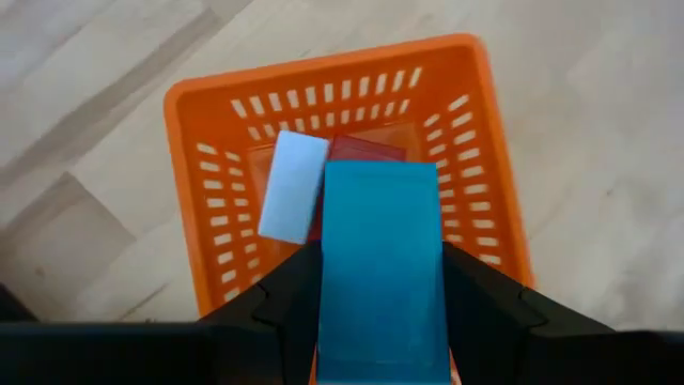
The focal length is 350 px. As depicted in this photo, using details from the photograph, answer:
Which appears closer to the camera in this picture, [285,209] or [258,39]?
[285,209]

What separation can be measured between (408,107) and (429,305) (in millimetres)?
99

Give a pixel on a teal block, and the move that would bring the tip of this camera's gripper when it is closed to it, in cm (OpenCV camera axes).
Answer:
(379,266), offset (-0.1, 0.0, -1.7)

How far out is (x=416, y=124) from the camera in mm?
171

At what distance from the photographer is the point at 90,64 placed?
0.541ft

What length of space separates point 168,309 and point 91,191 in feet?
0.22

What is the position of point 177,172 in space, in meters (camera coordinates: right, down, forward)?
(-0.056, -0.008, 0.115)

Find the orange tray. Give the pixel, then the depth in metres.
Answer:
(483,160), 0.131 metres

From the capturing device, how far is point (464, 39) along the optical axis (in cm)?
11.7

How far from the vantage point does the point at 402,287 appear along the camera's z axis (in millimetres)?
91

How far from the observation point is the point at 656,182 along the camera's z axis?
0.604ft

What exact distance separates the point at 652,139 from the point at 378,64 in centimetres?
16.9

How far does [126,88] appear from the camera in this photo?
0.17 meters

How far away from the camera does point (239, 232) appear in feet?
0.48

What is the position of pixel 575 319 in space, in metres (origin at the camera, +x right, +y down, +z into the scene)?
(0.041, 0.022, 0.061)

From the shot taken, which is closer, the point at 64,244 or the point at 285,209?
the point at 285,209

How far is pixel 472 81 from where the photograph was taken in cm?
12.4

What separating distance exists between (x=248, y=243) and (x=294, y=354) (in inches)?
3.48

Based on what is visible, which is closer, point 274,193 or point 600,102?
point 274,193
